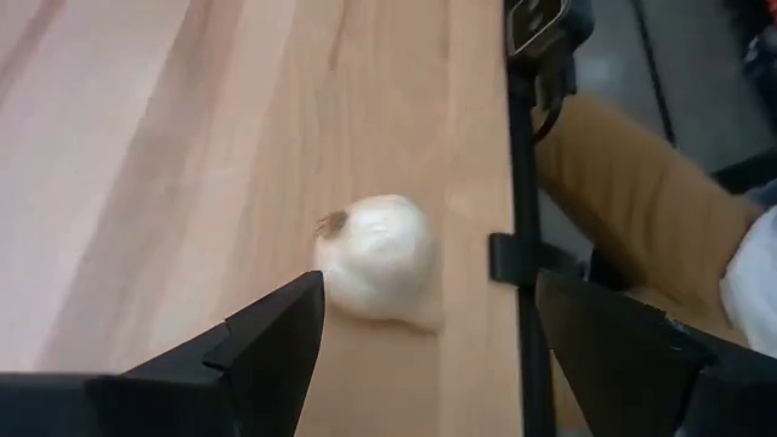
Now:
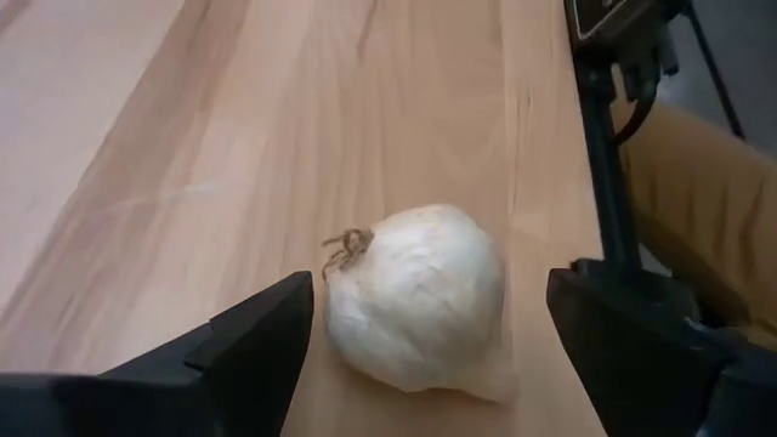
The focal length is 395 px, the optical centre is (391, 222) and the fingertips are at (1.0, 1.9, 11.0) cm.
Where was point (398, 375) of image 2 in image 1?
[364, 308]
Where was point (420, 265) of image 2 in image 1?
[380, 236]
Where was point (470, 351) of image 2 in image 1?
[411, 293]
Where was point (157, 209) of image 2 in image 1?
[182, 191]
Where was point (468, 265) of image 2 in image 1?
[410, 237]
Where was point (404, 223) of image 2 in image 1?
[369, 208]
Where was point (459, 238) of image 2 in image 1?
[405, 219]
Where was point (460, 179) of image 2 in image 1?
[410, 169]
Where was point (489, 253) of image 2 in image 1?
[427, 228]
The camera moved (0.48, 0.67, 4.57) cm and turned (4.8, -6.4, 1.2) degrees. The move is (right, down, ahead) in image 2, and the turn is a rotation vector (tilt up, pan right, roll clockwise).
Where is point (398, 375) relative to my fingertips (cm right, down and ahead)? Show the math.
Match in image 1: (364, 308)
Lens distortion: small
Without the rotation = (364, 308) rotated by (-4.8, 6.4, -1.2) degrees = (410, 343)
Parallax in y = 343 - 375 = -32 px
Pixels from centre = 343 - 222 = 121 px
Depth = (focal length * move down - pixels from centre * move ahead) / parallax = (395 * 0.67 - 121 * 4.57) / (-32) = (264.65 - 552.97) / (-32) = -288.32 / (-32) = 9.0 cm
Right of the camera = (x - centre x) * depth / focal length = (398 - 391) * 9.0 / 395 = 0.2 cm
Down from the camera = (y - centre y) * depth / focal length = (375 - 222) * 9.0 / 395 = 3.5 cm
From the fingertips = (right, down, depth) - fingertips = (0.2, 3.5, 9.0) - (1.0, 1.9, 11.0) = (-0.8, 1.6, -2.0) cm
Between the fingers? yes
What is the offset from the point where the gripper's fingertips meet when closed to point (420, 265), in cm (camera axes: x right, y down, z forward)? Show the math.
Match in image 1: (380, 236)
Lens distortion: small
Without the rotation = (380, 236) rotated by (-4.8, 6.4, -1.2) degrees = (425, 269)
Parallax in x = 425 - 420 = 5 px, too small to triangulate
Estimated depth: about 8.7 cm
Right of the camera = (x - centre x) * depth / focal length = (420 - 391) * 8.7 / 395 = 0.6 cm
Down from the camera = (y - centre y) * depth / focal length = (265 - 222) * 8.7 / 395 = 0.9 cm
From the fingertips = (right, down, depth) - fingertips = (0.6, 0.9, 8.7) - (1.0, 1.9, 11.0) = (-0.4, -1.0, -2.3) cm
Between the fingers? maybe
